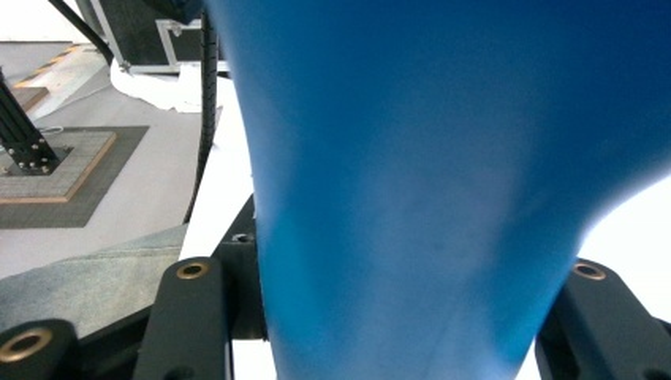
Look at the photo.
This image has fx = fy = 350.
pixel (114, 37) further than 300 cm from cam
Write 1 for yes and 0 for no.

0

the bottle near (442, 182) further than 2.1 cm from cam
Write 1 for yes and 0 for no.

1

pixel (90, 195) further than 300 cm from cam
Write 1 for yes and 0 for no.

0

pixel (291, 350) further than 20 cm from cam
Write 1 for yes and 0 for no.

0

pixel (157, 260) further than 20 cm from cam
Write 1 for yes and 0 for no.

1

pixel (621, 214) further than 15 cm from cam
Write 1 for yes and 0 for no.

1

